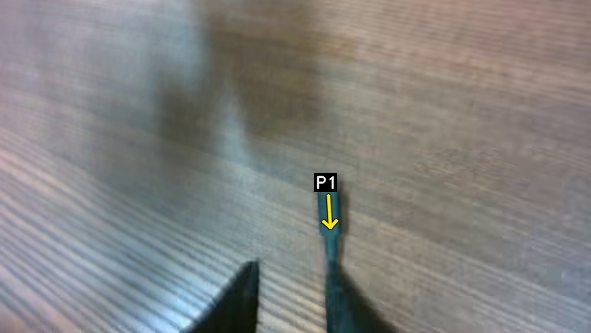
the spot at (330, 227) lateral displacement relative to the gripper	1.9 centimetres right
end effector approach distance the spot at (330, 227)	5.5 centimetres
